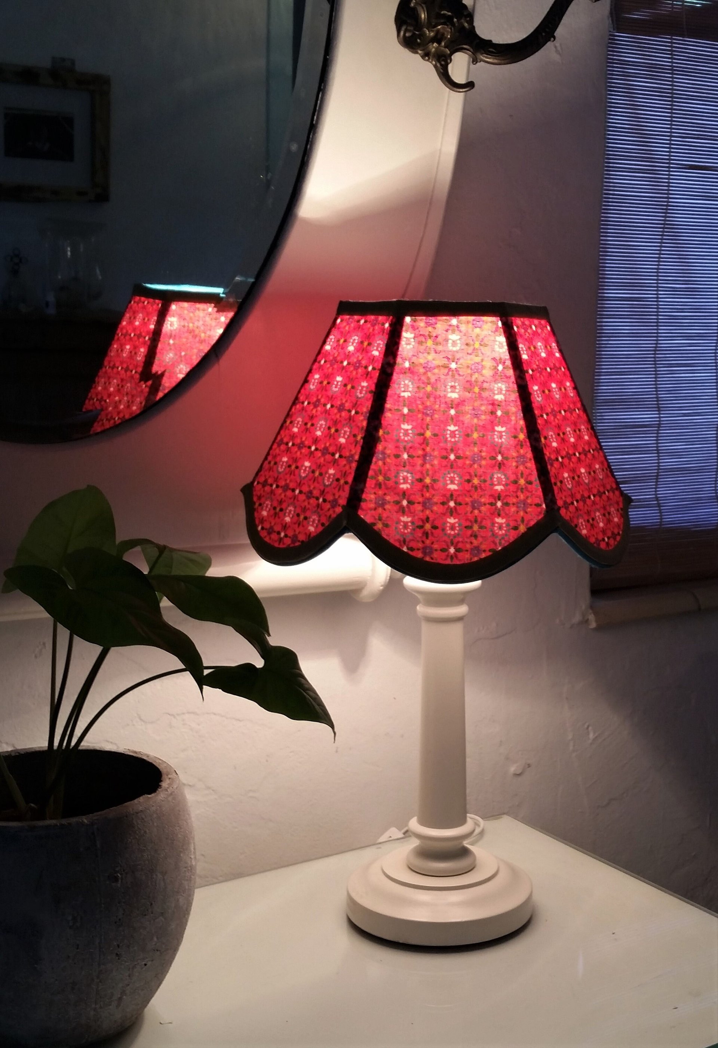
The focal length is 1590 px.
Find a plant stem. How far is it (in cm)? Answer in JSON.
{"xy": [94, 720], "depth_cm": 102.3}
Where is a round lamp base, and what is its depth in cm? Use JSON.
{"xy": [439, 900], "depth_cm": 112.9}
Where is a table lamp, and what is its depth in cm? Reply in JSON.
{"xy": [442, 521], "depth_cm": 103.3}
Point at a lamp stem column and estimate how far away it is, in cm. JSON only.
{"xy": [441, 734], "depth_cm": 115.4}
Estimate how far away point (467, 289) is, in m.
1.349
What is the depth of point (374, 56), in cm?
121.8
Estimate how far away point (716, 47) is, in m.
1.493
